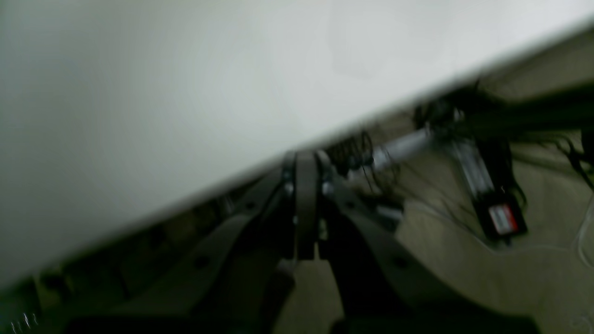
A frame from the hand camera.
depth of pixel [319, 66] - 6.4 inches
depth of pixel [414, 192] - 31.0 inches
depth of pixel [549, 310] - 29.2 inches
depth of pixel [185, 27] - 7.1 inches
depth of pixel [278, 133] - 6.8 inches
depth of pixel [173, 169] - 7.6 inches
